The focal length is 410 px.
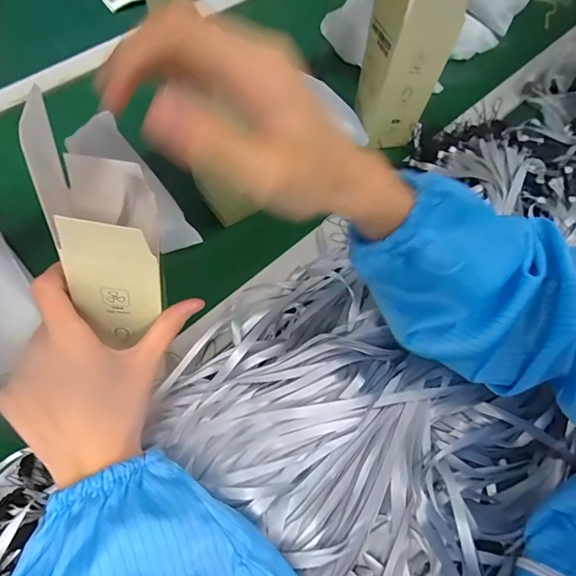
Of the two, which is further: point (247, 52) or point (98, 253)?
point (98, 253)

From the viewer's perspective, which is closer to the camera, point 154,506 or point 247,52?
point 247,52

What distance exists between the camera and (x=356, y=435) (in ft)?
1.082

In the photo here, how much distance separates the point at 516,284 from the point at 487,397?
0.110 meters

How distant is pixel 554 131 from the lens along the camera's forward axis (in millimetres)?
592

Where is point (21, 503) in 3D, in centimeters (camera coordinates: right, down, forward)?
(-20.8, 16.9, 31.3)

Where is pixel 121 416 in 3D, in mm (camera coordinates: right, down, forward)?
(-105, 81, 255)

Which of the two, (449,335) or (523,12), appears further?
(523,12)

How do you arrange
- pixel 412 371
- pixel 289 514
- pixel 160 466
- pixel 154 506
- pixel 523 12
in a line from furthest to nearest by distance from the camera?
pixel 523 12, pixel 412 371, pixel 289 514, pixel 160 466, pixel 154 506

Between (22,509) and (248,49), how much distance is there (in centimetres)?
35.7

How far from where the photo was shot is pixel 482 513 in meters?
0.339

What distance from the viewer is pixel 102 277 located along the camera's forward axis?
10.13 inches

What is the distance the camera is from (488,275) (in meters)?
0.283

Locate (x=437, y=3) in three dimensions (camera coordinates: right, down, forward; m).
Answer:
(0.142, -0.271, 0.400)

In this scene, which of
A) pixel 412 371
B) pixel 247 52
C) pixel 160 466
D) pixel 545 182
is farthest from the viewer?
pixel 545 182

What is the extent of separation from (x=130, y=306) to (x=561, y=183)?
478 millimetres

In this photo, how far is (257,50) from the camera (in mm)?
170

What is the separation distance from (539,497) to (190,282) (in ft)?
1.198

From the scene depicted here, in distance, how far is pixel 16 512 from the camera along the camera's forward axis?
30.9cm

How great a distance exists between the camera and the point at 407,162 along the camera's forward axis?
1.721ft

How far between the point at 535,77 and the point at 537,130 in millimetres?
110

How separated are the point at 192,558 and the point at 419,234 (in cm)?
22.4

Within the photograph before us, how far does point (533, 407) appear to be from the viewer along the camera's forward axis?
0.368 meters
